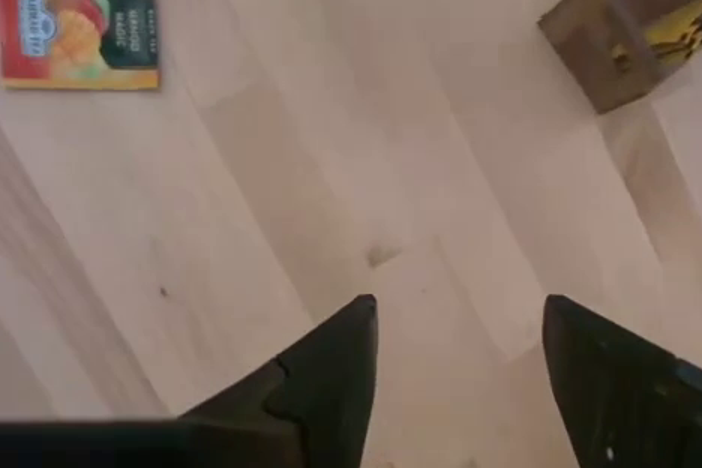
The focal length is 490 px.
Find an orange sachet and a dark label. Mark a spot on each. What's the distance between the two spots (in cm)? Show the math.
Orange sachet: pixel (77, 15), depth ≈ 26.4 cm
Dark label: pixel (131, 39), depth ≈ 27.1 cm
Difference in the image plane ≈ 2.8 cm
Depth difference = 27.1 − 26.4 = 0.7 cm
Distance = √(difference in the image plane² + depth difference²) = √(2.8² + 0.7²) = 2.9 cm
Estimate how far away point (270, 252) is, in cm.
28.9
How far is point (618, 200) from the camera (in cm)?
34.7
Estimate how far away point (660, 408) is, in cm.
6.5
